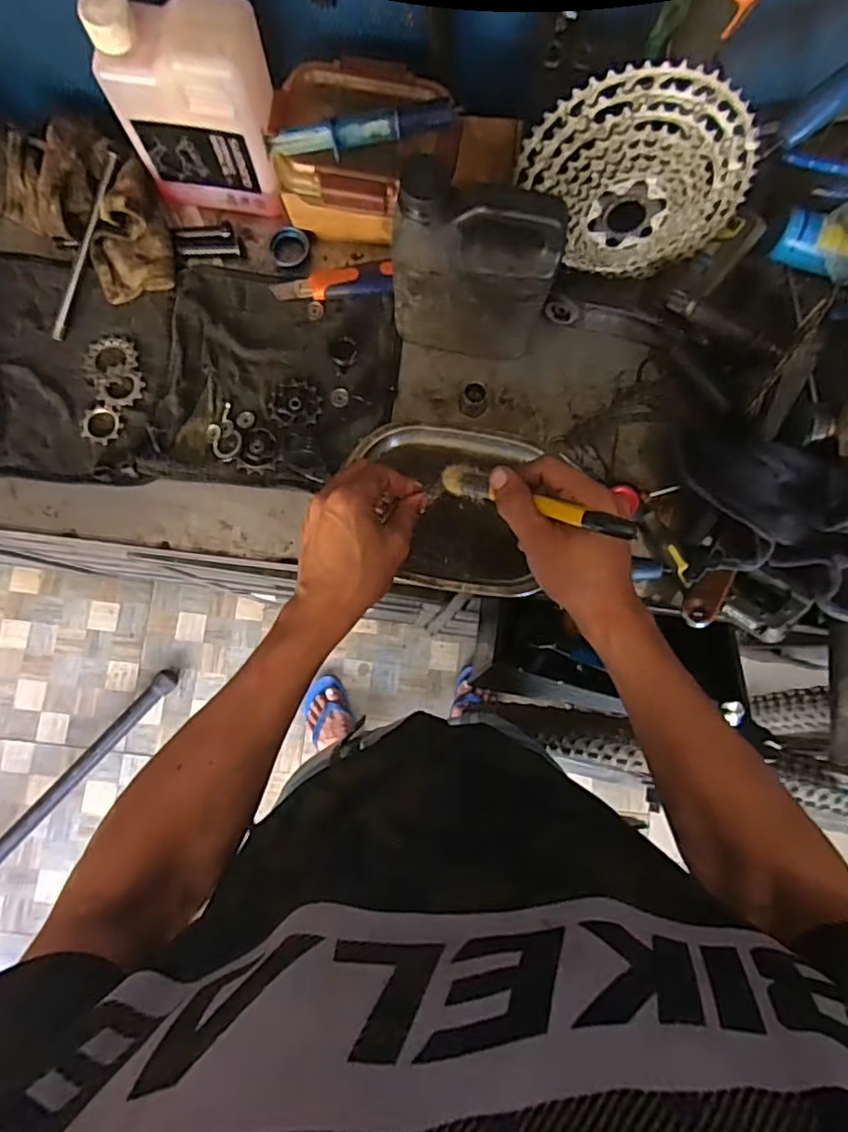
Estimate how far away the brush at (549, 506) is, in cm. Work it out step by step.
Edges: (440, 476), (637, 526)
True span across the view ≈ 14.6 cm
Span in the image = sqrt((637 - 440)^2 + (526 - 476)^2) = 203 px
Focal length ≈ 610 px
Depth = focal length * true span / span in the image = 610 * 14.6 / 203 = 43.9 cm
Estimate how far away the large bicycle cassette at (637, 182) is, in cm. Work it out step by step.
Edges: (516, 169), (756, 169)
True span across the view ≈ 19.9 cm
Span in the image = 756 - 516 = 240 px
Depth = focal length * true span / span in the image = 610 * 19.9 / 240 = 50.6 cm
